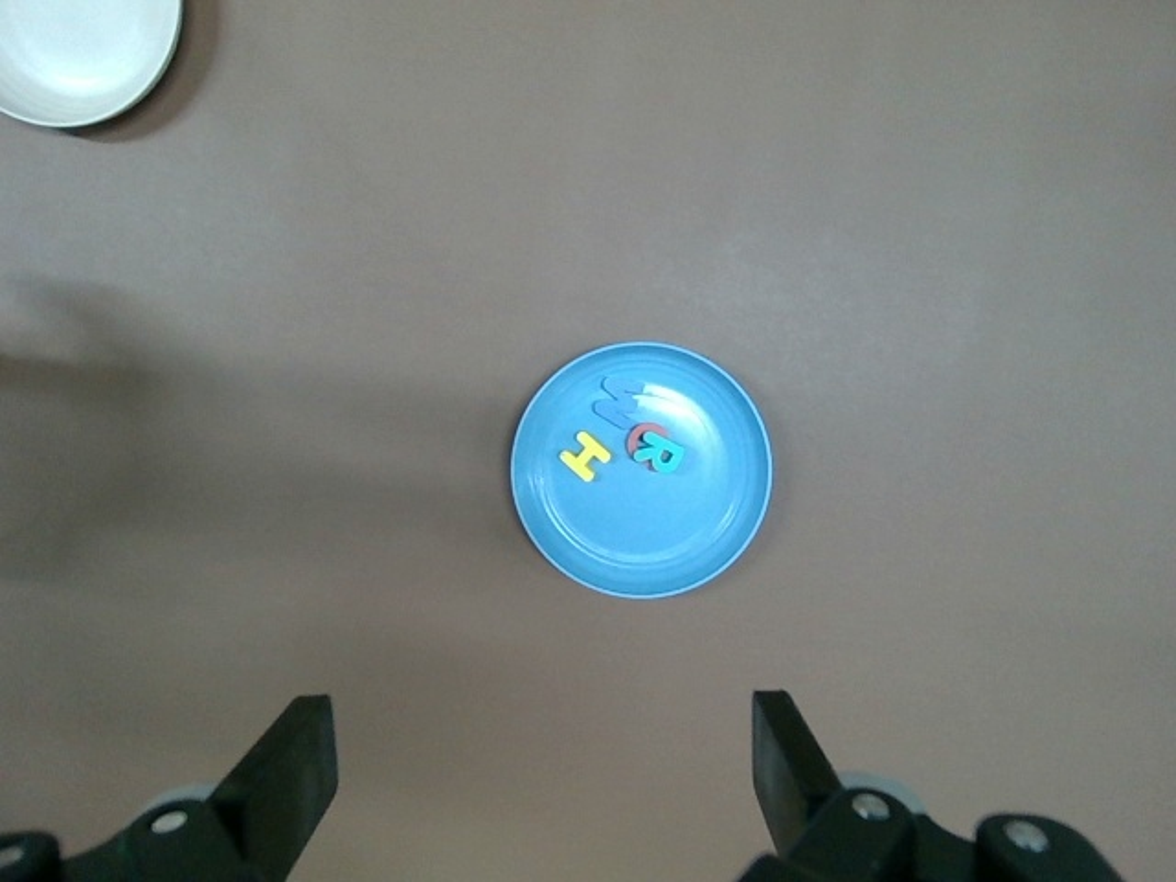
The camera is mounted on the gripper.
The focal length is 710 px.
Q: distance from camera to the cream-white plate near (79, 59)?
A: I'd say 54.7 cm.
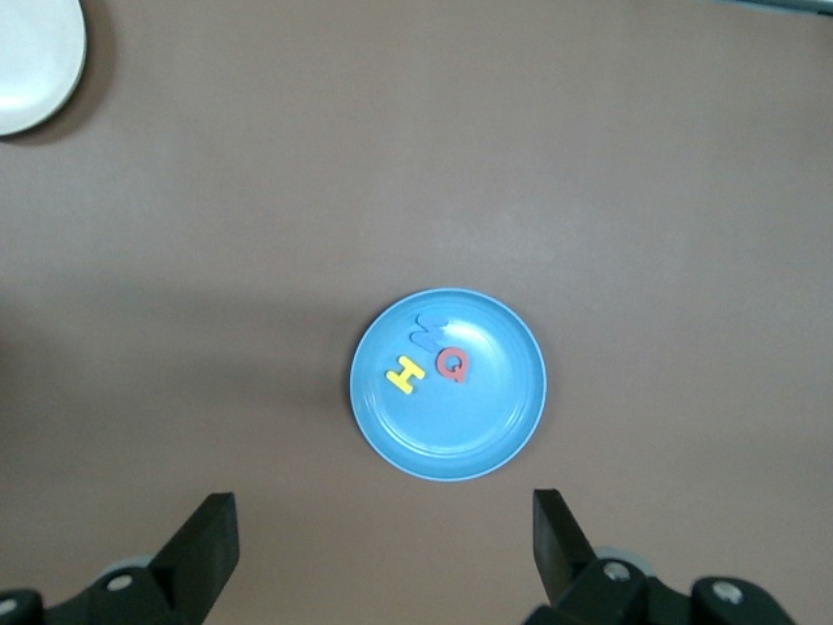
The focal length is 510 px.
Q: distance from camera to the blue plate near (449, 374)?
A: I'd say 51.8 cm.
